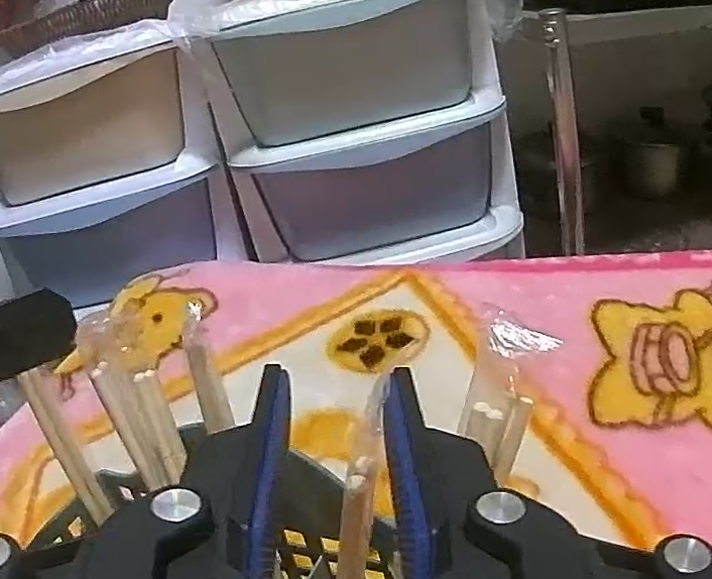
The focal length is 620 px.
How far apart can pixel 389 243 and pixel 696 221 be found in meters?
0.499

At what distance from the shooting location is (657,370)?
41.2 centimetres

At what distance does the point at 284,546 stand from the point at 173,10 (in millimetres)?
904

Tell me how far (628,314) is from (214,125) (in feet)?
1.746

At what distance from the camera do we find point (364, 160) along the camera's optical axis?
2.254 feet

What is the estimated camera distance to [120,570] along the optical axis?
66 mm

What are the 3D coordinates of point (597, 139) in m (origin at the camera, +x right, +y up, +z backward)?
(0.423, 0.254, -1.000)

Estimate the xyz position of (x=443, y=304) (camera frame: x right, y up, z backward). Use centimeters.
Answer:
(8.0, -1.4, -56.3)

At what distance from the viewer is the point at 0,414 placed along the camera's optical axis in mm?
985

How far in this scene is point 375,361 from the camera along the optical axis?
1.658 ft

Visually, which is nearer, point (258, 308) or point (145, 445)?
point (145, 445)

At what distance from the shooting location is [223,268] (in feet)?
2.307

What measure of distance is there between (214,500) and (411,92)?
65.8 centimetres

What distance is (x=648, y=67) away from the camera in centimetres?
102.5

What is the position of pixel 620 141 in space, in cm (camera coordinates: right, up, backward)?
(45.0, 24.2, -95.9)

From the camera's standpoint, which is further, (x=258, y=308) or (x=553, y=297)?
(x=258, y=308)

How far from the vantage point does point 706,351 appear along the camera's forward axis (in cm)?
41.4

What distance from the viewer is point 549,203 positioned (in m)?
0.933

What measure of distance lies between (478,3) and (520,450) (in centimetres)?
52.0

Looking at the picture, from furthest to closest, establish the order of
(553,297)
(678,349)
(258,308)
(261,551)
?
(258,308) → (553,297) → (678,349) → (261,551)

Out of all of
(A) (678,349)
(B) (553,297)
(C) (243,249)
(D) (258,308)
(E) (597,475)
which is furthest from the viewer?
(C) (243,249)

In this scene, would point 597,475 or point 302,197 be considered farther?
point 302,197

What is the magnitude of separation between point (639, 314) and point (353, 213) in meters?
0.392
